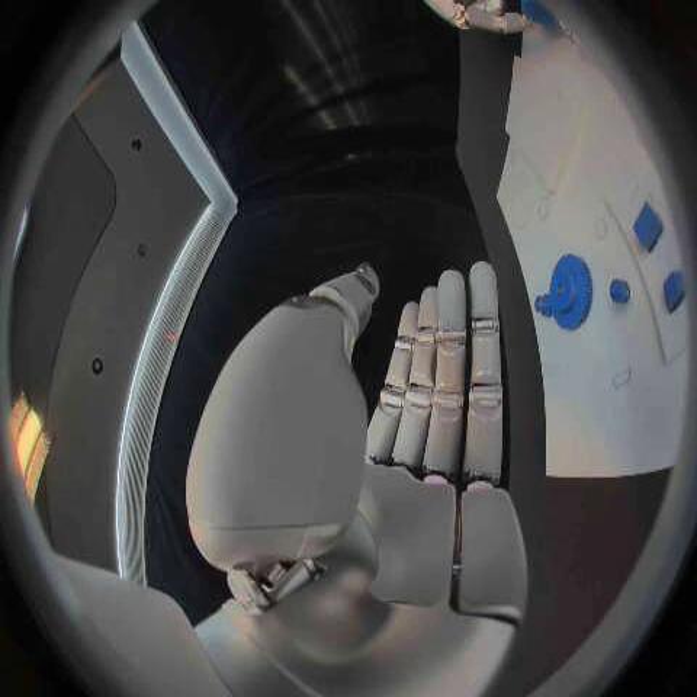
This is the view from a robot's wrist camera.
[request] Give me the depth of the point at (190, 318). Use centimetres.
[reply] 107.2 centimeters
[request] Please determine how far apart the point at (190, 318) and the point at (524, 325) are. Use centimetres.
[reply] 160.0 centimeters
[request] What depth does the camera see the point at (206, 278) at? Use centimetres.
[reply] 115.2 centimeters
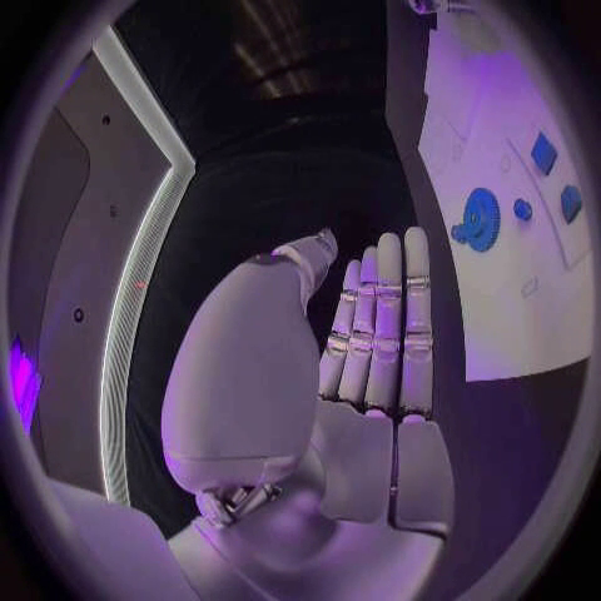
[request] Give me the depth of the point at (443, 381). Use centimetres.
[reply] 22.0 centimeters
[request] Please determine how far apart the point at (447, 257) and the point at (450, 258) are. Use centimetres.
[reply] 0.9 centimeters
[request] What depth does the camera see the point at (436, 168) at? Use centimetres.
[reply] 21.5 centimeters
